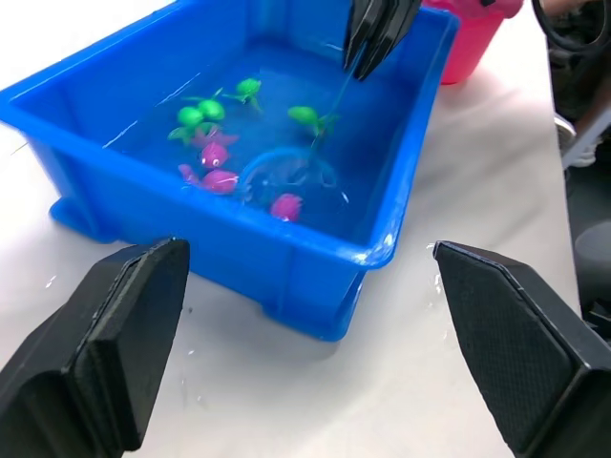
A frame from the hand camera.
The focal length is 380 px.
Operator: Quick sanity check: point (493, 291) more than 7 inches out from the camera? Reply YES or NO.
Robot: NO.
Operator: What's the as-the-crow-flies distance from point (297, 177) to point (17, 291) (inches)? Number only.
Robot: 6.8
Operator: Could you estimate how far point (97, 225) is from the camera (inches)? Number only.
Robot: 8.2
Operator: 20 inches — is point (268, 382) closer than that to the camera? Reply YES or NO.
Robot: YES.
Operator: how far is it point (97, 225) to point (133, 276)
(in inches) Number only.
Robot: 6.3
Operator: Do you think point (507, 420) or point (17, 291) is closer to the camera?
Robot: point (507, 420)
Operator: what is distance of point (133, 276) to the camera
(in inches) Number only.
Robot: 2.8
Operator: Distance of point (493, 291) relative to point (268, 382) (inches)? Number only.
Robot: 5.6
